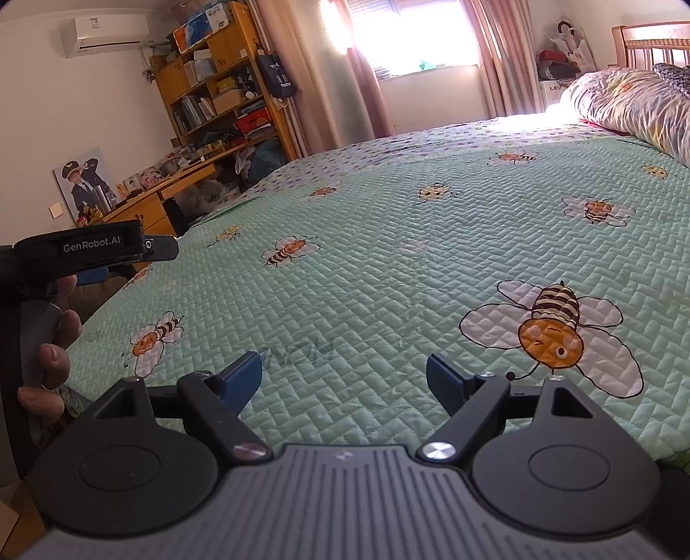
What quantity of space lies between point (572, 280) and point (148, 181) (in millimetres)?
2578

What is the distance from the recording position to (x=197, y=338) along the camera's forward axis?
0.445m

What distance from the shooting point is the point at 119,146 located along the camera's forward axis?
5.878 ft

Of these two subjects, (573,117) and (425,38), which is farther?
(425,38)

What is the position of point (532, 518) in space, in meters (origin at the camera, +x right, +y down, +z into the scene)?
(0.030, 0.038, 0.034)

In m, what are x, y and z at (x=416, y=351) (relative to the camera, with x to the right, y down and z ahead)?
(0.068, 0.068, 0.302)

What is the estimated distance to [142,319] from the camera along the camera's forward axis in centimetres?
57.6

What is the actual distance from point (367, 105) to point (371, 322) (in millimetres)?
2390

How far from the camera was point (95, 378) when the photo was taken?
42.0cm

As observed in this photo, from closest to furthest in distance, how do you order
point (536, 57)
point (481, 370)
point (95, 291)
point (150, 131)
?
point (481, 370)
point (95, 291)
point (536, 57)
point (150, 131)

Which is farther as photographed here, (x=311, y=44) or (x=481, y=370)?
(x=311, y=44)

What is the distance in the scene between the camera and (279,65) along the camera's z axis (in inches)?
83.63

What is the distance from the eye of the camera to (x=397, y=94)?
2.279 metres

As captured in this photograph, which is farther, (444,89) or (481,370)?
(444,89)

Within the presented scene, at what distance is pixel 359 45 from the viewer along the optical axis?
2.019m

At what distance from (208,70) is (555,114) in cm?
247.9

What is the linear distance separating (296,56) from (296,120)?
1.849ft

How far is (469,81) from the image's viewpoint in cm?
206.5

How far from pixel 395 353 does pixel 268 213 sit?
72.8cm

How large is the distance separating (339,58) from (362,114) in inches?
20.43

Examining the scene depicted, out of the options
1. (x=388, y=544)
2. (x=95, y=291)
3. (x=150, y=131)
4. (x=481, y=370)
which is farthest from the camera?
(x=150, y=131)

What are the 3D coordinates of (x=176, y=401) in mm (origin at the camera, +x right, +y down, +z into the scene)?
(-50, 36, 81)

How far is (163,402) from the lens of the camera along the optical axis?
0.080 m
